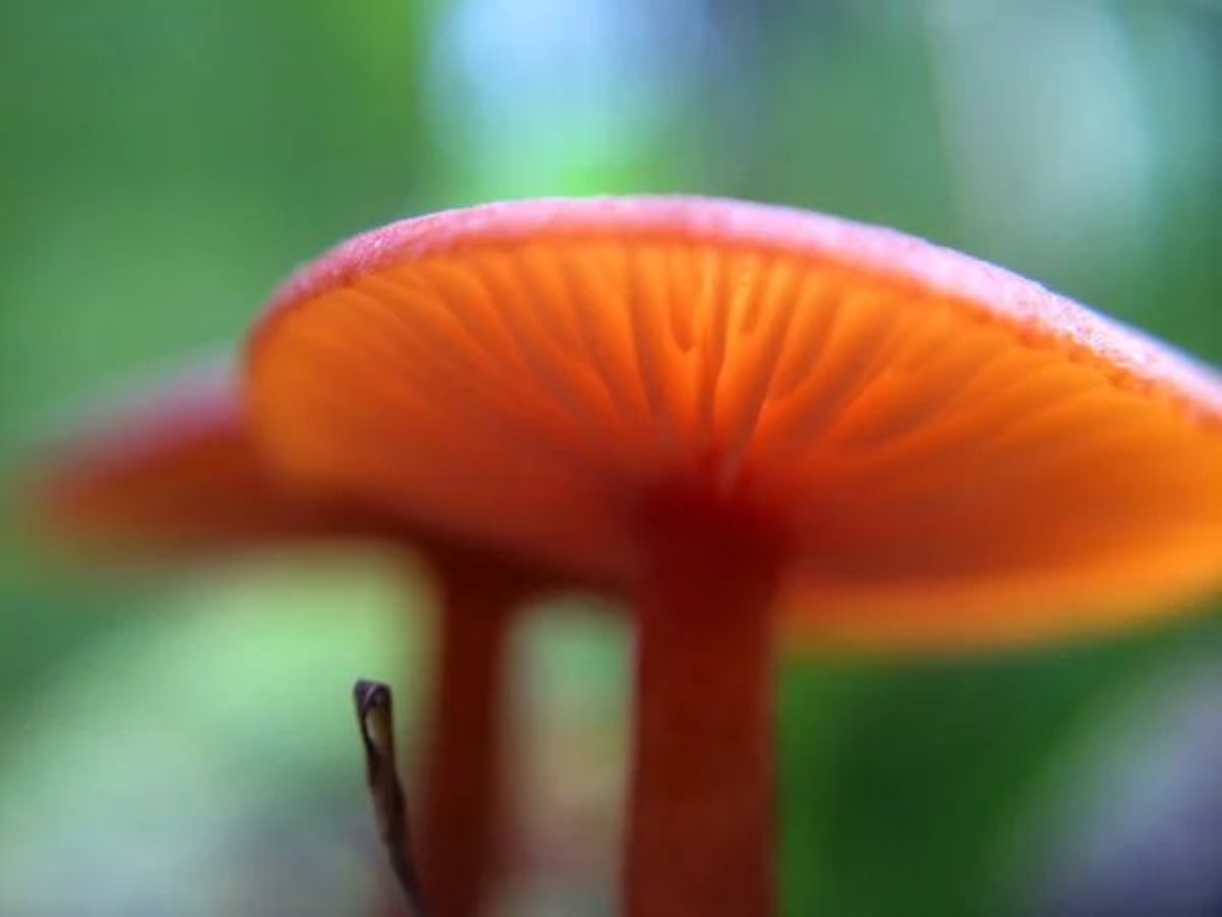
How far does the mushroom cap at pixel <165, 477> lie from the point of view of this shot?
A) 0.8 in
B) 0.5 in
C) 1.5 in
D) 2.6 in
D
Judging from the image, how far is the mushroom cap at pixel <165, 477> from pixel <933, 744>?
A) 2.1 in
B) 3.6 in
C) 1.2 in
C
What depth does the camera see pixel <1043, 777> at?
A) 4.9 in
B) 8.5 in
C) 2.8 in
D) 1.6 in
C
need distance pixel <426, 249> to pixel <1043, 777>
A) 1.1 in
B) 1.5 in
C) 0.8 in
B
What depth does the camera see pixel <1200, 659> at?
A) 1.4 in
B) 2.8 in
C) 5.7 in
B
